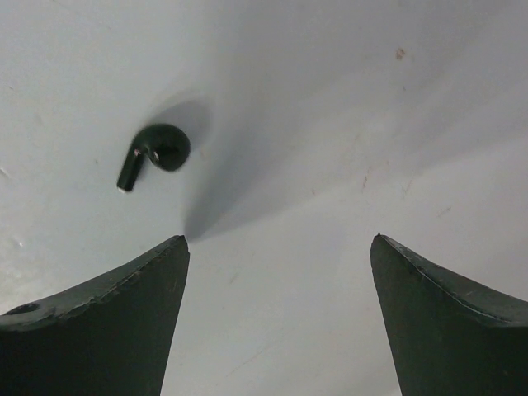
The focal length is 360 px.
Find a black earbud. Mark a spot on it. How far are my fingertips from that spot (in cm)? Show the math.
Where the fingertips would meet: pixel (278, 240), depth ~ 14.9 cm
Black earbud: pixel (162, 142), depth ~ 11.8 cm
Forward = object depth - fingertip depth = 11.8 - 14.9 = -3.1 cm
Right of the fingertips ~ -3.9 cm
Down from the fingertips ~ -3.6 cm
Straight-line distance = sqrt(forward**2 + right**2 + down**2) = sqrt((-3.1)**2 + (-3.9)**2 + (-3.6)**2) = 6.1 cm
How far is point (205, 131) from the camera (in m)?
0.130
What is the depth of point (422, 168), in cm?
18.0
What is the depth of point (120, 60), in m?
0.108
